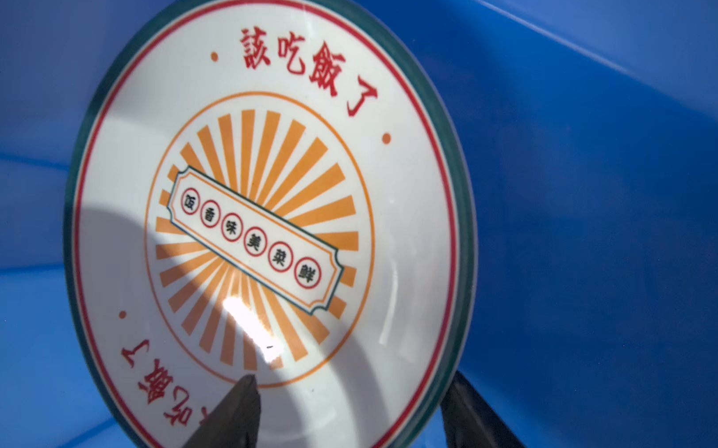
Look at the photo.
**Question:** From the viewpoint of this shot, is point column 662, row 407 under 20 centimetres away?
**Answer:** yes

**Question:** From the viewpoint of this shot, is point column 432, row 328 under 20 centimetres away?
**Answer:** yes

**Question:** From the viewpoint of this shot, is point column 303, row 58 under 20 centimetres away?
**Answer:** yes

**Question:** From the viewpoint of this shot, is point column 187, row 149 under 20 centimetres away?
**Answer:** yes

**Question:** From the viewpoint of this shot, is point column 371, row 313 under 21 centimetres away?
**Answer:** yes

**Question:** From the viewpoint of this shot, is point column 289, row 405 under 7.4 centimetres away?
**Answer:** no

